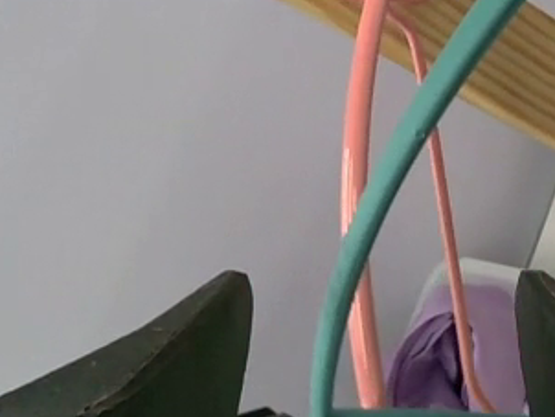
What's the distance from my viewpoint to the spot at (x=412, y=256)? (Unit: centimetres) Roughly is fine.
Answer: 92 centimetres
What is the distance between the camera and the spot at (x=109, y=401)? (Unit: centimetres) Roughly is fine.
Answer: 9 centimetres
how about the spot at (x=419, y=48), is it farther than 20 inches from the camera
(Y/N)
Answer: N
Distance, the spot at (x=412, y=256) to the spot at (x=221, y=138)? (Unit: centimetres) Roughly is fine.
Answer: 29 centimetres
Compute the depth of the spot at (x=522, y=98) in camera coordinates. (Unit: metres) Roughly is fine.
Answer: 0.28 metres
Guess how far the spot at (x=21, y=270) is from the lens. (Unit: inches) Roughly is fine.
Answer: 31 inches
